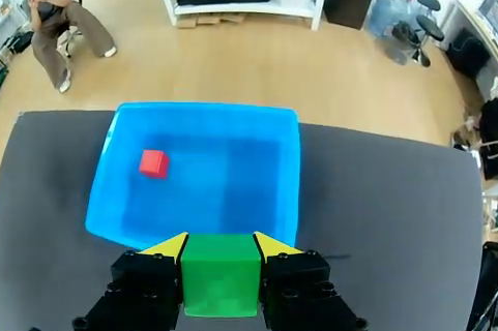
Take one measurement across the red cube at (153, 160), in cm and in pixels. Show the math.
Actual size ≈ 3.5 cm
Endpoints: (152, 177), (155, 150)
Apparent size = sqrt((155 - 152)^2 + (177 - 150)^2) = 27 px
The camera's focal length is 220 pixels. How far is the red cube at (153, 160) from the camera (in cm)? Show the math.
Distance = focal length * actual size / apparent size = 220 * 3.5 / 27 = 28.5 cm
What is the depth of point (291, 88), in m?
1.202
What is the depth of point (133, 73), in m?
1.382
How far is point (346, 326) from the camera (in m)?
0.044
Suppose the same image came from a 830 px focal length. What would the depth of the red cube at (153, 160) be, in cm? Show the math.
Distance = focal length * actual size / apparent size = 830 * 3.5 / 27 = 107.6 cm
